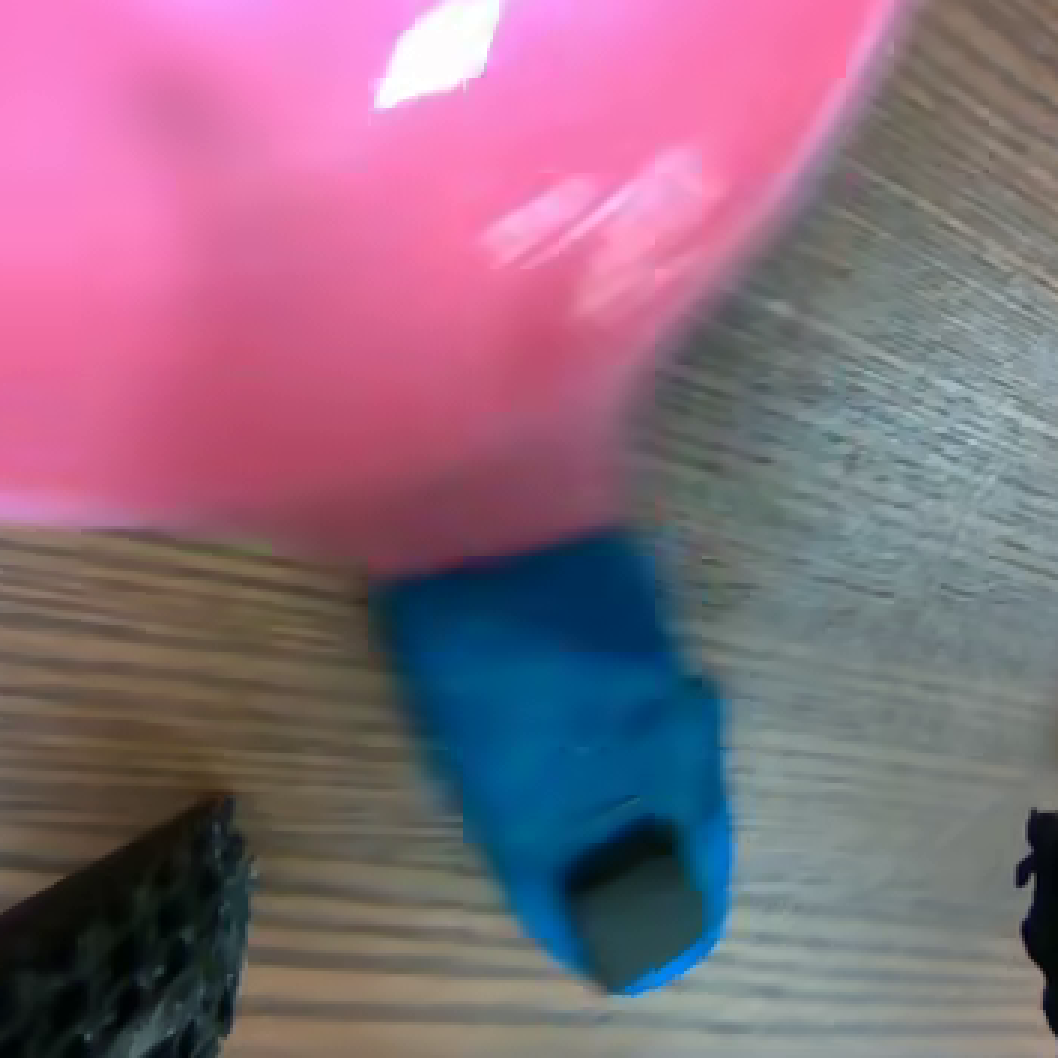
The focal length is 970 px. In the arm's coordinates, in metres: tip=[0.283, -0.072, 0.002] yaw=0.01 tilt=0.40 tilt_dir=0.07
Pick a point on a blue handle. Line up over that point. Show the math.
Blue handle: pixel (569, 772)
Spot straight below the gripper: (634, 841)
Gap right in the image ≈ -0.006 m
Gap up in the image ≈ 0.008 m
Image right, in the arm's axes = (cos(yaw), sin(yaw)) = (cos(0.01), sin(0.01)) = (1.000, 0.010)
Image up, in the arm's axes = (-sin(yaw), cos(yaw)) = (-0.010, 1.000)
Move = gap right · image right + gap up · image up = -0.006 · (1.000, 0.010) + 0.008 · (-0.010, 1.000) = (-0.006, 0.008) m
New position = tip + move = (0.283, -0.072) + (-0.006, 0.008) = (0.277, -0.064) m
Length of the move = √((-0.006)² + 0.008²) = 0.010 m
Lined up before moving (within 0.02 m)? 0.010 < 0.02, so yes
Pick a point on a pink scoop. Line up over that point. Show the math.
Pink scoop: pixel (240, 222)
Spot straight below the gripper: (634, 841)
Gap right in the image ≈ -0.027 m
Gap up in the image ≈ 0.060 m
Image right, in the arm's axes = (cos(yaw), sin(yaw)) = (cos(0.01), sin(0.01)) = (1.000, 0.010)
Image up, in the arm's axes = (-sin(yaw), cos(yaw)) = (-0.010, 1.000)
Move = gap right · image right + gap up · image up = -0.027 · (1.000, 0.010) + 0.060 · (-0.010, 1.000) = (-0.028, 0.060) m
New position = tip + move = (0.283, -0.072) + (-0.028, 0.060) = (0.255, -0.012) m
Length of the move = √((-0.028)² + 0.060²) = 0.066 m
Lined up before moving (within 0.02 m)? 0.066 ≥ 0.02, so no
